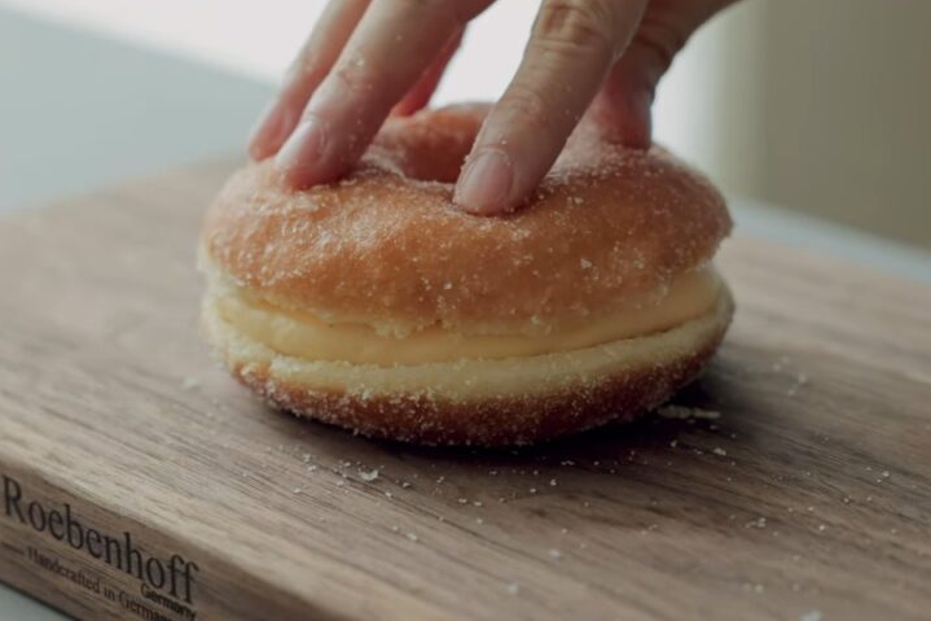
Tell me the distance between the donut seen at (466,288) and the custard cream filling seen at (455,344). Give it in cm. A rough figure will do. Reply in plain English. Roughly 1 centimeter in a straight line.
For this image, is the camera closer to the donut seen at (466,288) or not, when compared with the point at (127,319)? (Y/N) Y
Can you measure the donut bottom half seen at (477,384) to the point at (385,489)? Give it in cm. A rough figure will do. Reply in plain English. About 2 centimeters apart.
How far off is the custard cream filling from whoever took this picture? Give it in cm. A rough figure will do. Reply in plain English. Maybe 42 centimeters.
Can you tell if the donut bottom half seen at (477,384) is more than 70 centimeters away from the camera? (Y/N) N
